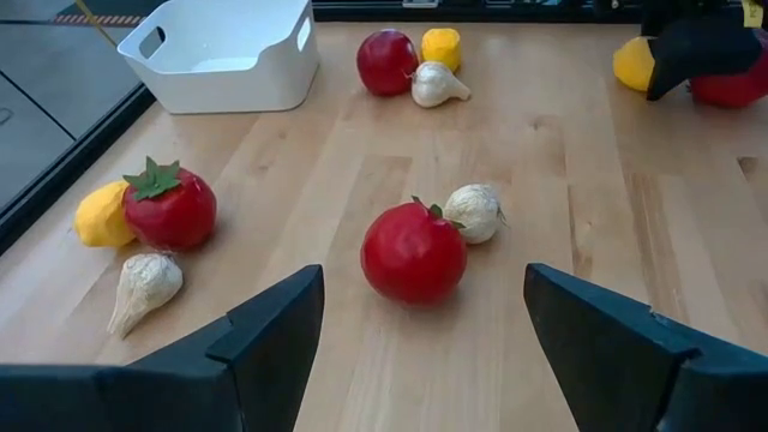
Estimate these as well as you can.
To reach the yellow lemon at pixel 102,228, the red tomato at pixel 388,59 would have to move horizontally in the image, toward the left.
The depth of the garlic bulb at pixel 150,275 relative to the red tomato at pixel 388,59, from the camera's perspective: closer.
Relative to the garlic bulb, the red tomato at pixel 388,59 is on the right in the image.
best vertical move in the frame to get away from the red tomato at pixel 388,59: down
